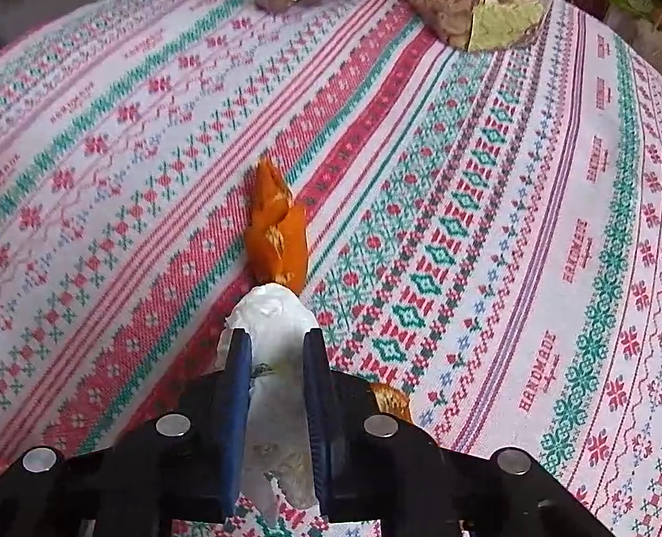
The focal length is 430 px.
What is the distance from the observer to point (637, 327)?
0.191 metres

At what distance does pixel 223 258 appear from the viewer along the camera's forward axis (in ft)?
0.647

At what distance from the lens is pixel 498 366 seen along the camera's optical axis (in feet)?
0.600

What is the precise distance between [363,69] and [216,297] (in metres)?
0.172

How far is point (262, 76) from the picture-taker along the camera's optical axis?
0.246 metres

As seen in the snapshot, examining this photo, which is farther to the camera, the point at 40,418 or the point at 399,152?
the point at 399,152

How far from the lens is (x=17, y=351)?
0.166 m

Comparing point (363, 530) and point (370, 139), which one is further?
point (370, 139)

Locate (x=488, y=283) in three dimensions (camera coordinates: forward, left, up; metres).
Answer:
(0.200, -0.076, -0.008)

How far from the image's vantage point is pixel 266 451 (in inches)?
4.47

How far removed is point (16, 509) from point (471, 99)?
11.15 inches

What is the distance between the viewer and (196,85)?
0.792 ft

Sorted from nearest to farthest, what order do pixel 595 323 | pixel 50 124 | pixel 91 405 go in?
pixel 91 405 < pixel 595 323 < pixel 50 124

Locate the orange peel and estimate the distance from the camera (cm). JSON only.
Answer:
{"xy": [277, 231], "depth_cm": 18.2}

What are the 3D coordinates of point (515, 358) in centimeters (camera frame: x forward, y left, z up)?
(18.5, -8.6, -4.2)

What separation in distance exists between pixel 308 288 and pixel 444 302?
2.48 inches

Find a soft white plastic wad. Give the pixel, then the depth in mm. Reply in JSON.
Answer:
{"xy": [273, 319], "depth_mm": 137}

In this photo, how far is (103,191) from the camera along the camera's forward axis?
206 millimetres

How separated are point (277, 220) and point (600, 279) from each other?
0.567 feet
